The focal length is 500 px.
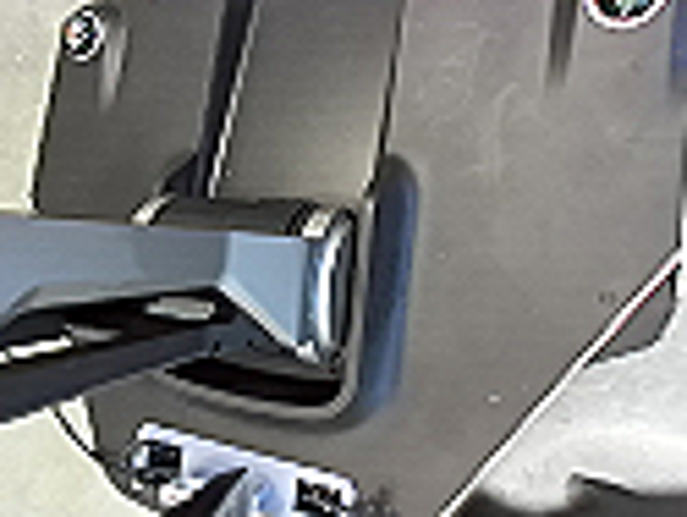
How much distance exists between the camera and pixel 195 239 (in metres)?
0.236

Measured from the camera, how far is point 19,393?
0.563 feet

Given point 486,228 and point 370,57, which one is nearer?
point 486,228

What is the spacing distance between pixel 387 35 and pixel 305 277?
27.7 centimetres

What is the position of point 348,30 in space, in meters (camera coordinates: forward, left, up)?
(0.497, -0.006, 0.229)

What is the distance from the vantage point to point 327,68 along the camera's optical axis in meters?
0.495

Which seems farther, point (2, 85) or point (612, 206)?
point (2, 85)

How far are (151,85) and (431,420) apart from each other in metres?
0.432

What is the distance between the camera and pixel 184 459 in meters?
0.457

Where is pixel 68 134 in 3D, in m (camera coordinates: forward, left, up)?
(0.554, 0.308, 0.139)

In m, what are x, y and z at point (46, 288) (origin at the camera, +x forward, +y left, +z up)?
(0.165, 0.099, -0.010)

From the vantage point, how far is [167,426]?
473mm

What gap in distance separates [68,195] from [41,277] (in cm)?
44.0

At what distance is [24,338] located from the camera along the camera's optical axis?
0.759 ft

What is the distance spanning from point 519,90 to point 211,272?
285 mm

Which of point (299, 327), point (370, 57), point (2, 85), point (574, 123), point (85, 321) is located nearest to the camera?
point (85, 321)

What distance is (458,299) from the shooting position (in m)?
0.384

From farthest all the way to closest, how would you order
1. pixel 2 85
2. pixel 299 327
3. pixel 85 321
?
pixel 2 85, pixel 299 327, pixel 85 321

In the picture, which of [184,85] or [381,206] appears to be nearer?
[381,206]

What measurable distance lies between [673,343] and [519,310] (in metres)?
0.356

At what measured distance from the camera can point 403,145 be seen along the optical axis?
1.355ft

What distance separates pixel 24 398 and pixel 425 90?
0.355 metres

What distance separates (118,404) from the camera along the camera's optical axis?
49.5 cm
